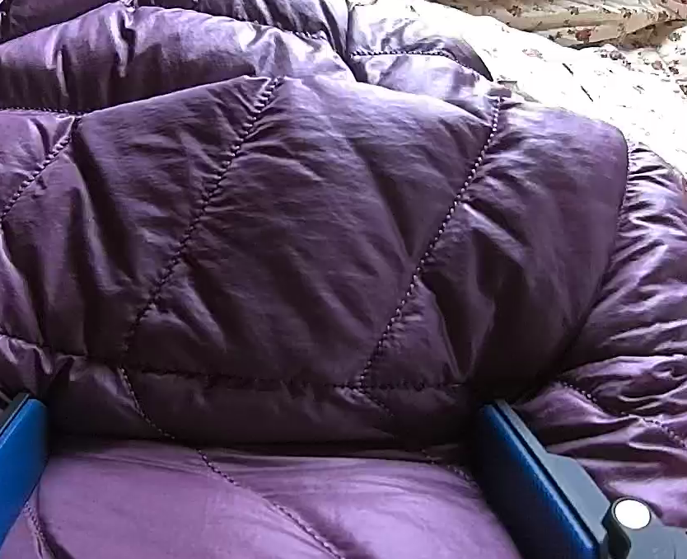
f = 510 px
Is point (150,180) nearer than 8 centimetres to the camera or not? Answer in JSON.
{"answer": false}

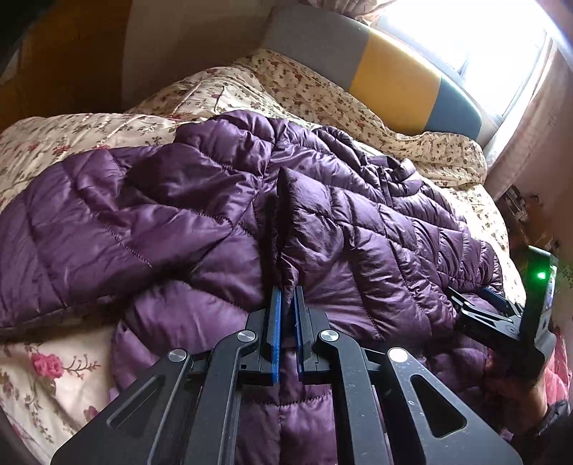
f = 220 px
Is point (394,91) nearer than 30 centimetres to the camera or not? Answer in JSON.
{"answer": false}

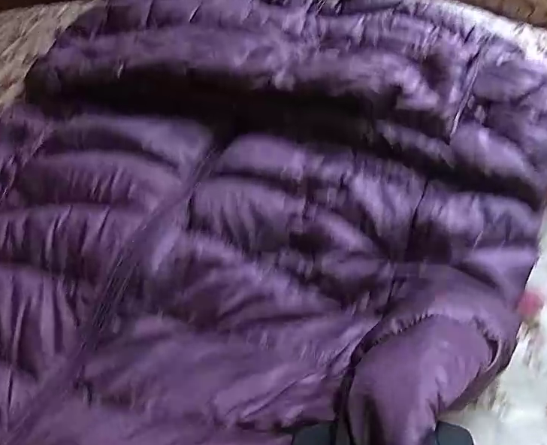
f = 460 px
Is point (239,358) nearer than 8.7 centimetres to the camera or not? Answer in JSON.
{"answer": false}

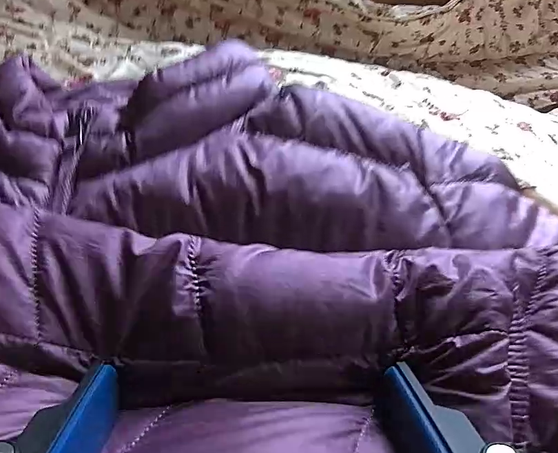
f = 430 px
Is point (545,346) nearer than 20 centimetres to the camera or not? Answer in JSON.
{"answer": true}

